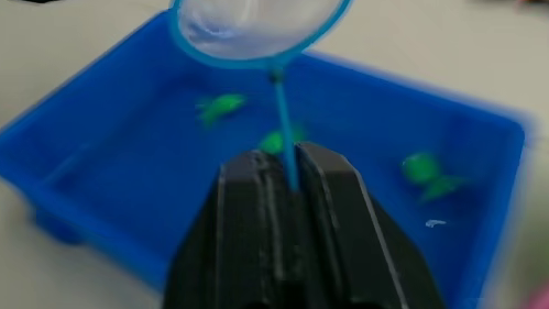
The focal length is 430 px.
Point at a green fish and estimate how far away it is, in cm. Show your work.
Position in the image: (223, 105)
Endpoints: (199, 116), (245, 99)
Apparent size = sqrt((245 - 199)^2 + (116 - 99)^2) = 49 px
Physical size ≈ 4.2 cm
Distance from the camera = focal length * physical size / apparent size = 430 * 4.2 / 49 = 36.9 cm
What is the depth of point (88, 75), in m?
0.327
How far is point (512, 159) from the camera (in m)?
0.231
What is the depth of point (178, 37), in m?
0.176
